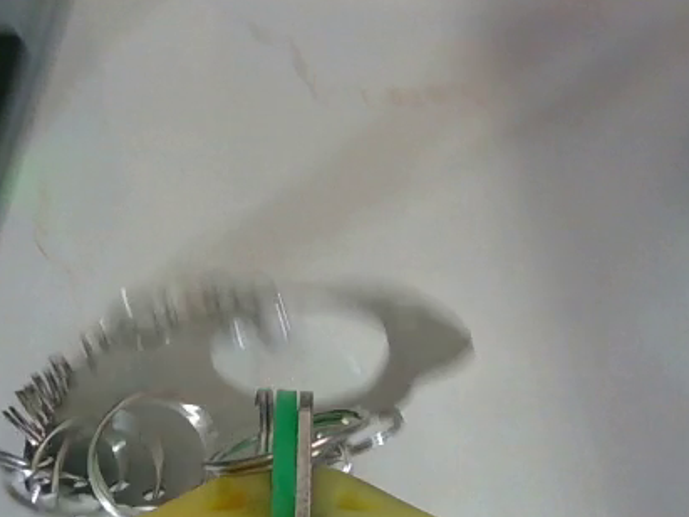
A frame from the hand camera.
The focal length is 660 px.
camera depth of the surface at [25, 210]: 11.8 inches
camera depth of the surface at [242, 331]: 10.9 inches
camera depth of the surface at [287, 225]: 12.2 inches
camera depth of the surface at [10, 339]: 10.3 inches
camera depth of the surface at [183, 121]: 13.4 inches
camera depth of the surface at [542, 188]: 13.4 inches
